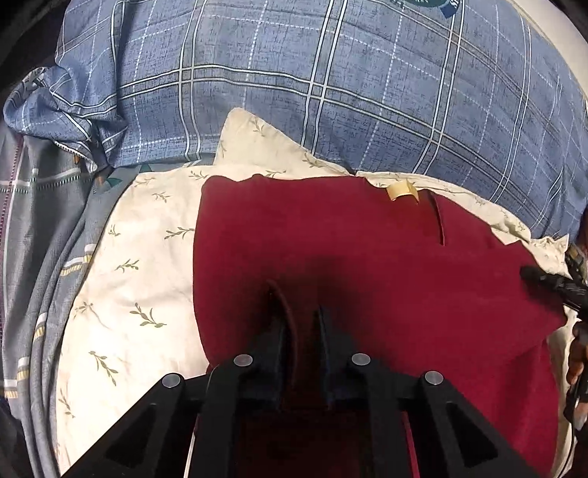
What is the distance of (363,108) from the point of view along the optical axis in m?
0.221

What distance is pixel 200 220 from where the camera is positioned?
133 millimetres

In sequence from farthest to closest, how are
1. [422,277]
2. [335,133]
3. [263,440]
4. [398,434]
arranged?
1. [335,133]
2. [422,277]
3. [263,440]
4. [398,434]

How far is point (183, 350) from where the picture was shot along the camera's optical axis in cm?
10.8

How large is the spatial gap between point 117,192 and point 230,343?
0.647ft

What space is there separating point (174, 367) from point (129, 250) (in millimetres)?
96

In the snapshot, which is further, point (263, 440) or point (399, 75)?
point (399, 75)

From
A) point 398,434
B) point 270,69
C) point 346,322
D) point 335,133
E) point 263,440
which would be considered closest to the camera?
point 398,434

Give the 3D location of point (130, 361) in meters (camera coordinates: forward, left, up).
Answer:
(0.097, 0.091, -0.066)

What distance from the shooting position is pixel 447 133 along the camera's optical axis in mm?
228

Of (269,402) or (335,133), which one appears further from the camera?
(335,133)

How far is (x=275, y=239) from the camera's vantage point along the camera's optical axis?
13.5cm

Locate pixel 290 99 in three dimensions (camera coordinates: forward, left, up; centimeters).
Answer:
(21.7, 0.4, 14.4)

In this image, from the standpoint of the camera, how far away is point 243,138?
0.697 ft

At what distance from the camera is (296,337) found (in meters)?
0.094

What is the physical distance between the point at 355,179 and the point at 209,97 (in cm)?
17.4

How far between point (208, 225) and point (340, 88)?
19.5cm

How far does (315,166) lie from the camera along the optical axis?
9.60 inches

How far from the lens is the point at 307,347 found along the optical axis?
3.69 inches

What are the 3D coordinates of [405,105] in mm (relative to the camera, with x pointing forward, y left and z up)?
(217, -123, 152)

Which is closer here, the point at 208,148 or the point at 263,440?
the point at 263,440

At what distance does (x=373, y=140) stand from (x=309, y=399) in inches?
9.96

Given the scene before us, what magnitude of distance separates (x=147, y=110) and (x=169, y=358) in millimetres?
267
